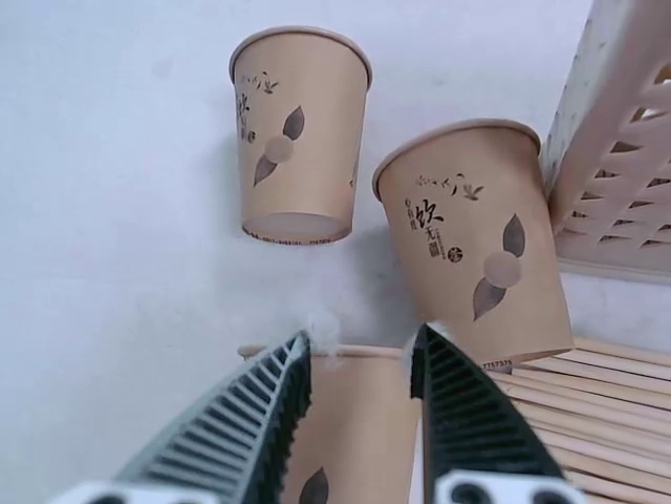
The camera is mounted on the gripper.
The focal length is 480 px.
Please tell me the depth of the spot at pixel [586, 469] as seen from the camera.
1. 20cm
2. 42cm
3. 91cm
=> 1.
Calculate the distance from the spot at pixel [388, 263] to the spot at pixel [662, 46].
1. 24cm
2. 16cm
=> 2.
Depth reading at the spot at pixel [662, 46]?
1. 10cm
2. 20cm
=> 1.
For this image, determine the depth of the spot at pixel [210, 426].
1. 40cm
2. 19cm
3. 5cm
4. 9cm
=> 4.
the spot at pixel [388, 263] further from lens than the spot at pixel [545, 431]
1. Yes
2. No
=> 1.
